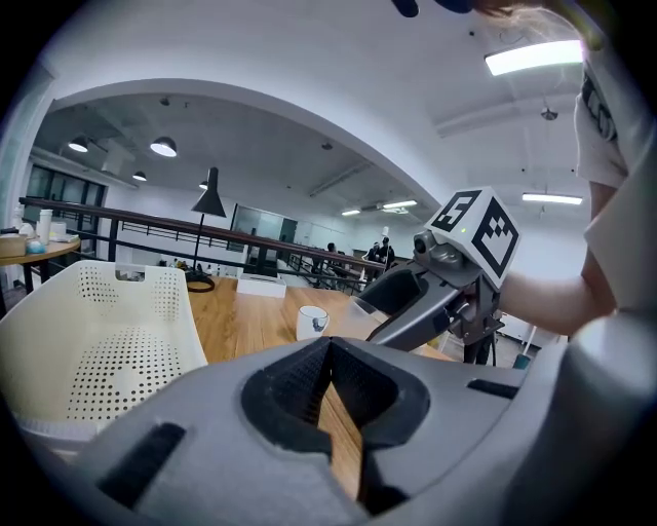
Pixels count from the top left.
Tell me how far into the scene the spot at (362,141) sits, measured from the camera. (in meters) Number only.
1.259

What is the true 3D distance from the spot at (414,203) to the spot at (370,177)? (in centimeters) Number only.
143.9

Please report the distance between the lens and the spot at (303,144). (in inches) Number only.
116.3

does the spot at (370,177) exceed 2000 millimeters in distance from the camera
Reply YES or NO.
YES.

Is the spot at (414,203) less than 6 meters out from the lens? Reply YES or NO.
YES.

